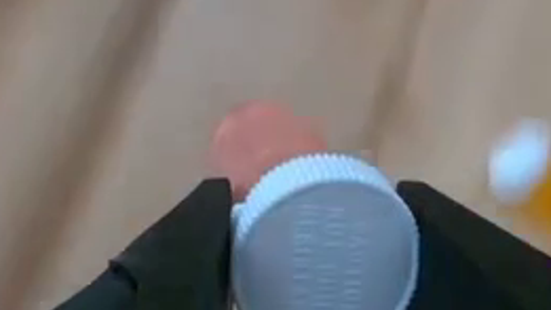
Q: The point at 279,95 from the pink medicine bottle near 317,252, distance?
A: 178 mm
B: 109 mm
C: 475 mm
D: 291 mm
A: A
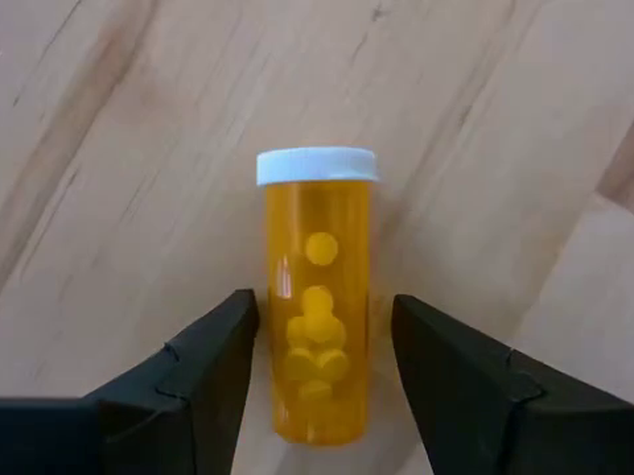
Q: The point at 457,350 from the point at 283,326, distance?
A: 12 mm
B: 6 mm
C: 37 mm
D: 21 mm
A: C
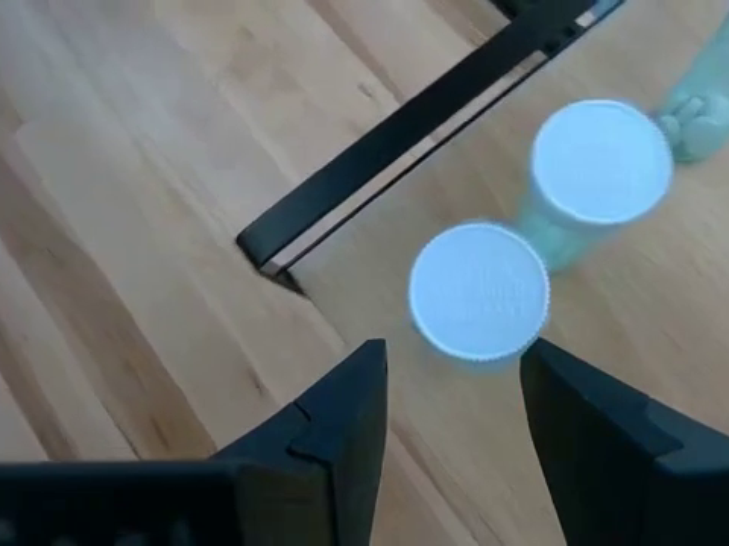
Q: The white cap near 479,291 from the point at 398,304, distance?
A: 33 mm
B: 66 mm
A: B
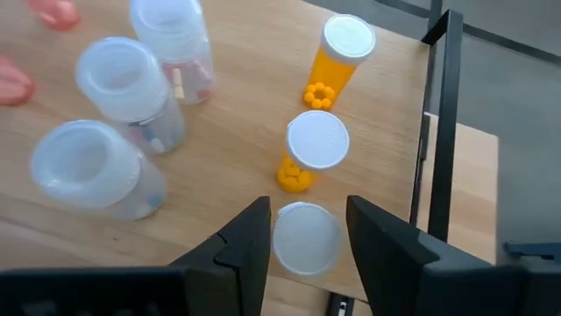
Q: The point at 468,219 from the shelf near 237,104, distance?
A: 322 mm
B: 154 mm
C: 35 mm
D: 73 mm
A: A
